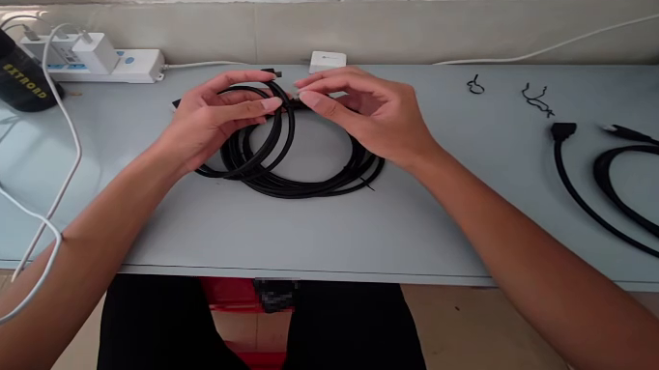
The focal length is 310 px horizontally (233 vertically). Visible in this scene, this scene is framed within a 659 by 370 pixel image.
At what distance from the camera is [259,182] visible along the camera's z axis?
352 mm

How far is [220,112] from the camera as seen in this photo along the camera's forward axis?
0.255 metres

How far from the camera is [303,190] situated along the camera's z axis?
14.05 inches

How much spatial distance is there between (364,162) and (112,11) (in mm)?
435

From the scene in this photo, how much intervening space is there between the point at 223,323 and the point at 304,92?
96.1 centimetres

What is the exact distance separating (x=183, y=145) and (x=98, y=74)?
271 millimetres

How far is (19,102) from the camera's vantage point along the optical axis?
0.328m

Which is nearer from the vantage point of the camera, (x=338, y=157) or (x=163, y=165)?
(x=163, y=165)

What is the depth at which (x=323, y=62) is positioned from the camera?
42.3cm

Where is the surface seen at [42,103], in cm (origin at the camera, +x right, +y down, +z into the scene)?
(-41.1, -14.8, 34.3)

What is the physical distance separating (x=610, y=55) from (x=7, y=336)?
0.856 m

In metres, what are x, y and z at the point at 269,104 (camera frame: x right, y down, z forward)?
(-0.056, -0.103, 0.279)

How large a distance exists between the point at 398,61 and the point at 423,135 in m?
0.263

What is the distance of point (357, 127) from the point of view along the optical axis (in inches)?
10.73

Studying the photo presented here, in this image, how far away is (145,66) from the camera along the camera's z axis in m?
0.372

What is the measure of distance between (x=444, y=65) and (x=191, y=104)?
1.339 feet

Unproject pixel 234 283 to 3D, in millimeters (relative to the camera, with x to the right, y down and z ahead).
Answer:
(-169, 223, 574)

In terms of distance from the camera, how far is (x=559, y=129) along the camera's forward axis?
447mm

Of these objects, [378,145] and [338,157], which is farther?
[338,157]

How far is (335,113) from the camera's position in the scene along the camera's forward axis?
10.66 inches
